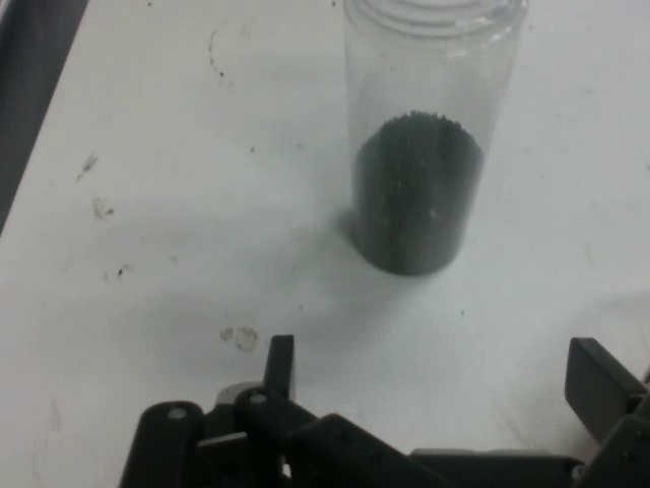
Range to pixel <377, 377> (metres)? 0.315
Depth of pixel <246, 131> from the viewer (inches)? 15.9
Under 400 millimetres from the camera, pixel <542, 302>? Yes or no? yes
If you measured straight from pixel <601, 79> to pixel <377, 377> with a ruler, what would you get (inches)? 9.9
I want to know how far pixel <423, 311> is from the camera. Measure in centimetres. 33.2
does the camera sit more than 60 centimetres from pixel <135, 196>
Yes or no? no
